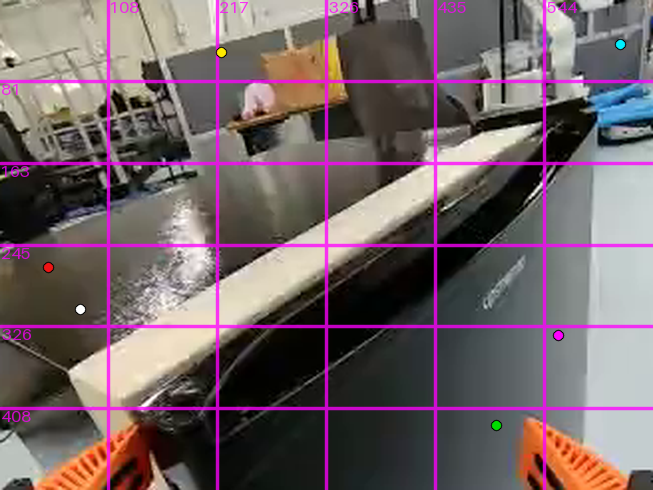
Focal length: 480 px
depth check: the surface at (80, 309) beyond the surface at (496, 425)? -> no
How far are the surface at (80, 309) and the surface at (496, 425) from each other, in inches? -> 11
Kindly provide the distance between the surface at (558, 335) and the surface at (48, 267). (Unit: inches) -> 16
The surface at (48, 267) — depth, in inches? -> 14
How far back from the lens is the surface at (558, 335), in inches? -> 16
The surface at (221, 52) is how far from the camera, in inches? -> 134
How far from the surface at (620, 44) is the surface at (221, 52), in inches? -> 112
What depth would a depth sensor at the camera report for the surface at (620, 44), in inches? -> 146
